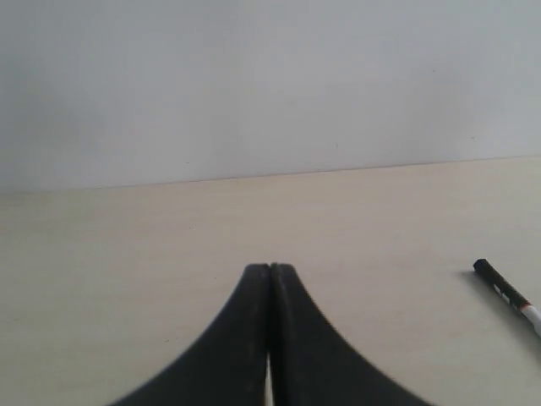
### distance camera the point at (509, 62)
67.6cm

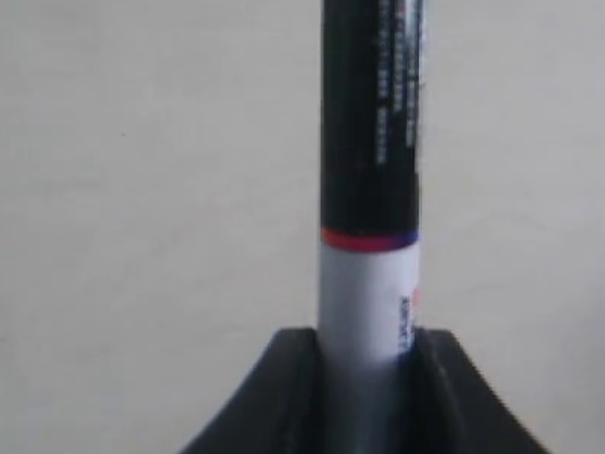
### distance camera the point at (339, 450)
10.8cm

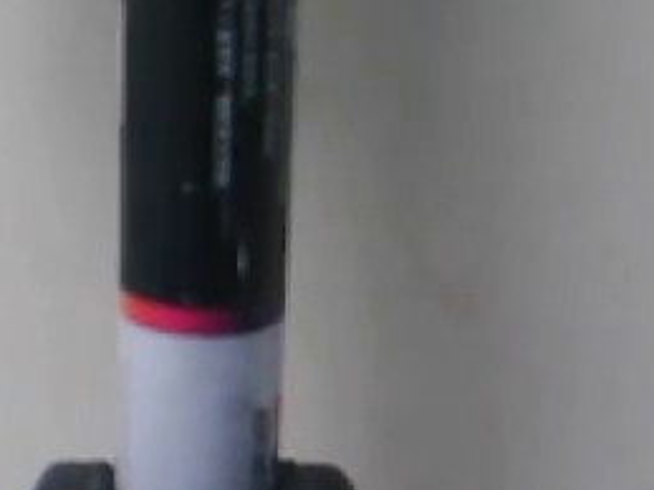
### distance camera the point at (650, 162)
12.9cm

